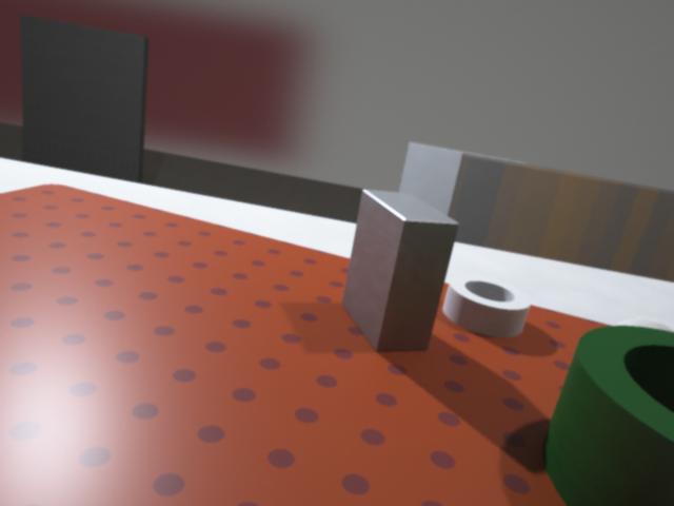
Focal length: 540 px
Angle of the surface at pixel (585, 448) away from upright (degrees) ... 0 deg
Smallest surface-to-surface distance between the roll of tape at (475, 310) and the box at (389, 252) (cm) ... 3.5cm
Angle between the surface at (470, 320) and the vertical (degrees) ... 0 deg
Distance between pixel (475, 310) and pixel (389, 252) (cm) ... 8.3cm
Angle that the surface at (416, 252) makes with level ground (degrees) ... 90 deg
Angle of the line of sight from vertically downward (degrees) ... 71 deg
